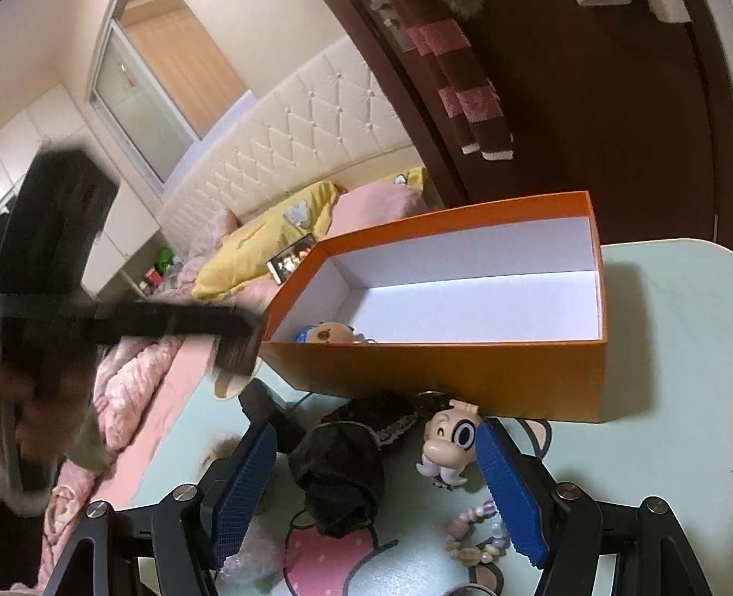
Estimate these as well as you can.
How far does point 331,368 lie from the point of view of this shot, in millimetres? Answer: approx. 219 mm
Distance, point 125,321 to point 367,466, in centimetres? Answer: approx. 13.7 cm
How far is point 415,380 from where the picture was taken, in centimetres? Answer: approx. 18.1 cm
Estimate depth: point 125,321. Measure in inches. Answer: approx. 4.5 in
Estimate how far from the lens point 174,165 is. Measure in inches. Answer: approx. 55.2 in
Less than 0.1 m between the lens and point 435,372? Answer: no
